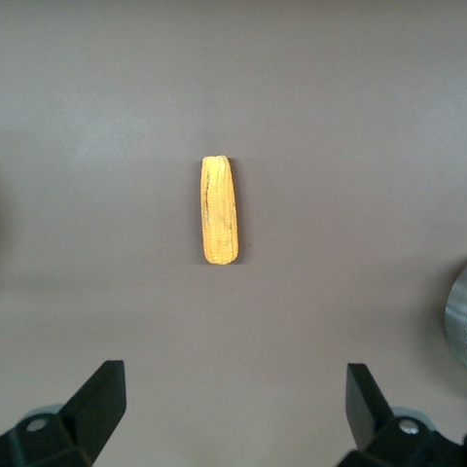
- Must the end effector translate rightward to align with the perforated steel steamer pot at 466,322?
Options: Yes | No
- Yes
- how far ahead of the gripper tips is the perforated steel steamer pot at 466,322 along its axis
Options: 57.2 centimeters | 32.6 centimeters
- 32.6 centimeters
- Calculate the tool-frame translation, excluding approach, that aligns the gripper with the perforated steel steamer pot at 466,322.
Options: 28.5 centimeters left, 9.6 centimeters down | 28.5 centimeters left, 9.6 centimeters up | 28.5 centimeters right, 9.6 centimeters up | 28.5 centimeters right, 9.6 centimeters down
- 28.5 centimeters right, 9.6 centimeters down
